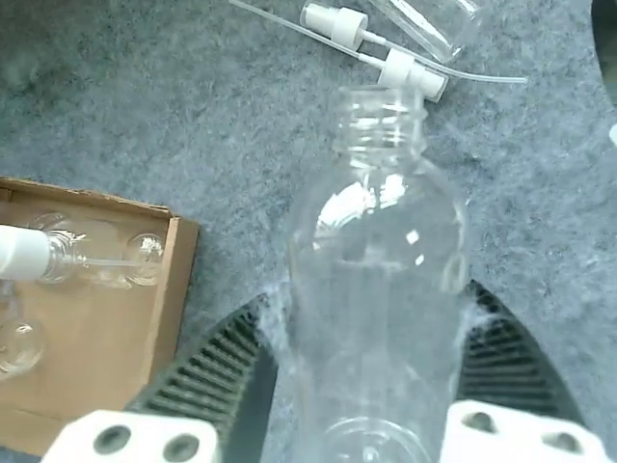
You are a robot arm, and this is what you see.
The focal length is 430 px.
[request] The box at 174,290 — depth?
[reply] 27.2 cm
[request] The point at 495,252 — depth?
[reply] 27.8 cm
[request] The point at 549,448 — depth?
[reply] 6.7 cm
